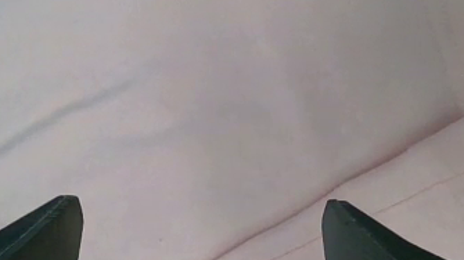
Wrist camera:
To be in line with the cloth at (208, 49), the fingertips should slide 0.002 meters to the right.
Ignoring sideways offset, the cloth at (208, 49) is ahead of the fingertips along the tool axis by 0.143 meters.
